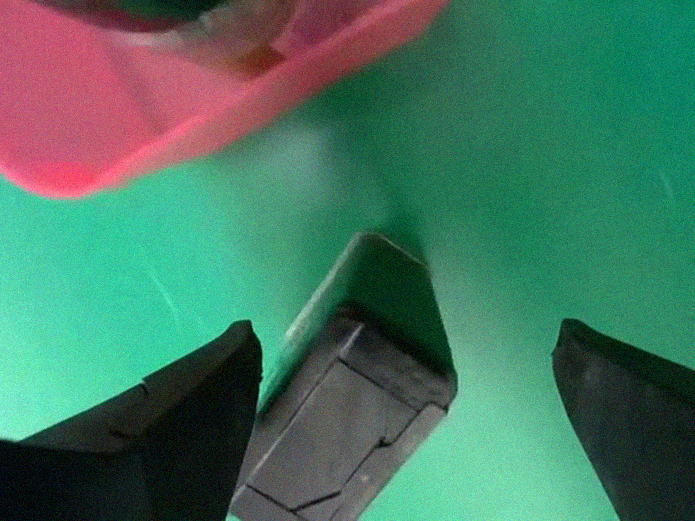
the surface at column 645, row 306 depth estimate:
165 millimetres.
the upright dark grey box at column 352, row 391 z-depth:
98 millimetres.
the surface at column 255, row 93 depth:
103 millimetres.
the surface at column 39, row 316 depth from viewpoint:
195 millimetres.
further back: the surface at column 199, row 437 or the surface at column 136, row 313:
The surface at column 136, row 313.
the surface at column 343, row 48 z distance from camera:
105 millimetres.
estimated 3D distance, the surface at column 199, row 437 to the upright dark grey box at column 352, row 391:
35 millimetres.
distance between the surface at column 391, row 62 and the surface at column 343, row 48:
58 millimetres.
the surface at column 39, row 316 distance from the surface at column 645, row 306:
236 millimetres.
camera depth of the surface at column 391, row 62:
157 millimetres.
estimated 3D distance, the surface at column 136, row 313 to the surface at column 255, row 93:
122 millimetres.
